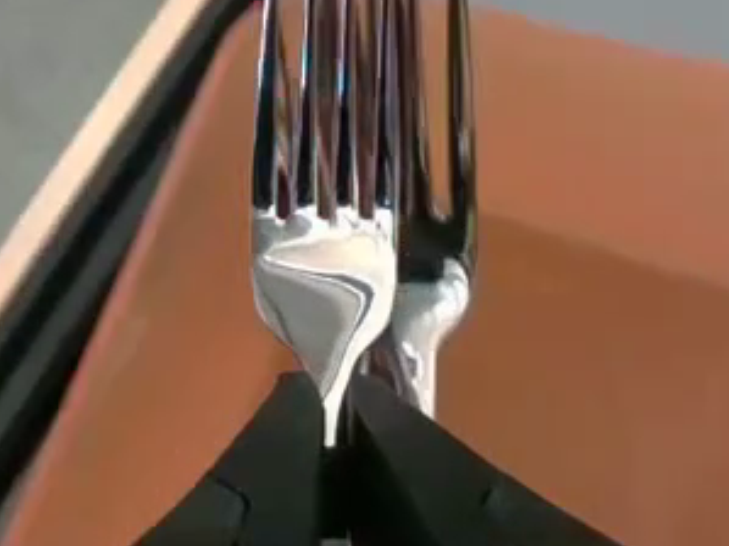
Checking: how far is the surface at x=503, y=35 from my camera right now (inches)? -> It's about 7.4 in away.
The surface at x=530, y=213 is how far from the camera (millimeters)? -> It's roughly 178 mm from the lens.
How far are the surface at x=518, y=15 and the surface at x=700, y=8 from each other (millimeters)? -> Somewhere around 39 mm.
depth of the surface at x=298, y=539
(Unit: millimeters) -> Depth: 62 mm.
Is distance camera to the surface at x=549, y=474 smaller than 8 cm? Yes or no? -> no
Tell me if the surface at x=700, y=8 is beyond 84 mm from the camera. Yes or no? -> yes
